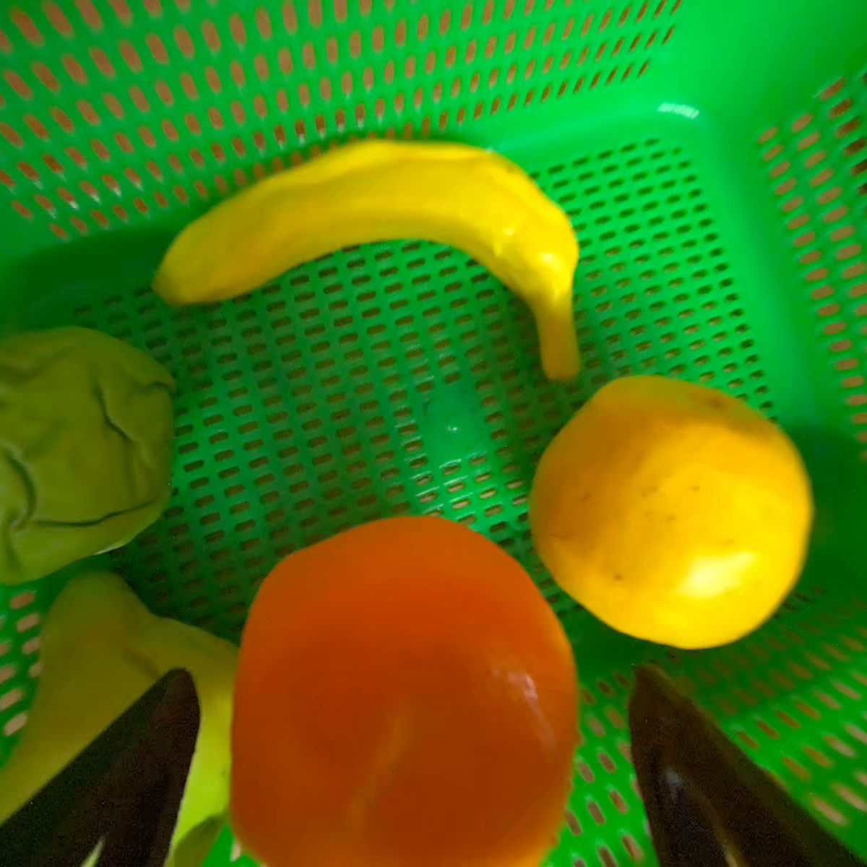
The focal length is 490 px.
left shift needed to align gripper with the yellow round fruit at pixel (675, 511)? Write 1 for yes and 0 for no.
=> 0
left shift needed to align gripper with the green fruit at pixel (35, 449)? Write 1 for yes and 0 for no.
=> 1
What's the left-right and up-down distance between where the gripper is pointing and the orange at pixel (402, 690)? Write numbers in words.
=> Left by zero centimetres, then up by one centimetre.
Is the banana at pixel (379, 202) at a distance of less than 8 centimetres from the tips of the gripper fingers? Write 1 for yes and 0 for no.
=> 0
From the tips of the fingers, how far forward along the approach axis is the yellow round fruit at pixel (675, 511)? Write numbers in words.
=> Four centimetres.
